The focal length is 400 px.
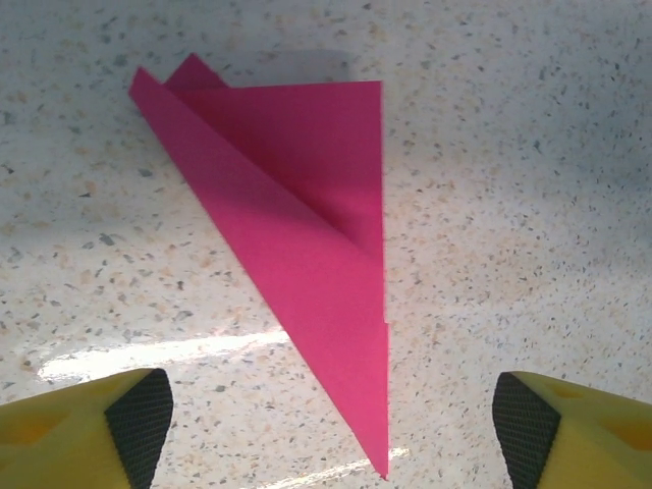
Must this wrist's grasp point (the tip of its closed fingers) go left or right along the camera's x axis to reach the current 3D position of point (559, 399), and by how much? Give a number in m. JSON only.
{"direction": "right", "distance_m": 0.043}

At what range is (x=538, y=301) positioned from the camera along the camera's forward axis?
216mm

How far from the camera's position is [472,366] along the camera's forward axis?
210mm

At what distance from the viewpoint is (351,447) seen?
196mm

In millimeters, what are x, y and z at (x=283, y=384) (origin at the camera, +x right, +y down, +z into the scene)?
(-18, 61, 173)

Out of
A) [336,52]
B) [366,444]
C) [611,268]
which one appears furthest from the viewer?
[611,268]

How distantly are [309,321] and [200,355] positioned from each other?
4.5 cm

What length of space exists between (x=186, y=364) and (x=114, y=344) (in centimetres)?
2.7

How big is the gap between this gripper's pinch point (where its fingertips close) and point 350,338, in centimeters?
7.6

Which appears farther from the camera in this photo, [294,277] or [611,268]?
[611,268]

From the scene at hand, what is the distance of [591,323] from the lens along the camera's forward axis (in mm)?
237

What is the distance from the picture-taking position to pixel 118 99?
12.6 cm

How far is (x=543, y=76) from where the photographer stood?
7.11 inches

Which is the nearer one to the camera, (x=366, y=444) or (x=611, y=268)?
(x=366, y=444)

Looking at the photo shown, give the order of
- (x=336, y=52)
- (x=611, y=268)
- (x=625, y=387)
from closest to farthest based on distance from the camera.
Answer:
(x=336, y=52)
(x=611, y=268)
(x=625, y=387)

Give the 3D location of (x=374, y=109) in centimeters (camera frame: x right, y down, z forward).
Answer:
(1.8, -5.0, 14.9)

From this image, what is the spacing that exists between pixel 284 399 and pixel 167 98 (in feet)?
0.425

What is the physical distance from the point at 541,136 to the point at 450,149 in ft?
0.171

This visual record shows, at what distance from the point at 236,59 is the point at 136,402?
11.1cm

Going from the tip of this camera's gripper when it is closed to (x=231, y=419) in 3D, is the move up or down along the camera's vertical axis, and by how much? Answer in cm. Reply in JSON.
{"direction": "down", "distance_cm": 4.1}

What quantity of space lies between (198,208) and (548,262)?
180mm

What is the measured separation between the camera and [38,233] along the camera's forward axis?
0.128 metres

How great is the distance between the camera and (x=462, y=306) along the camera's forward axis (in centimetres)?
19.7

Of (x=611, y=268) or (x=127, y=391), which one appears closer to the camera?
(x=127, y=391)

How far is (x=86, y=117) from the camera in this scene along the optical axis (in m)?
0.124

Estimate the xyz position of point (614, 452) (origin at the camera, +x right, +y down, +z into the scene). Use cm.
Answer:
(4.2, 3.1, 5.8)

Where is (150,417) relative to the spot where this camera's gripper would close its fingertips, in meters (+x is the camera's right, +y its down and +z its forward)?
(-0.039, 0.003, -0.009)
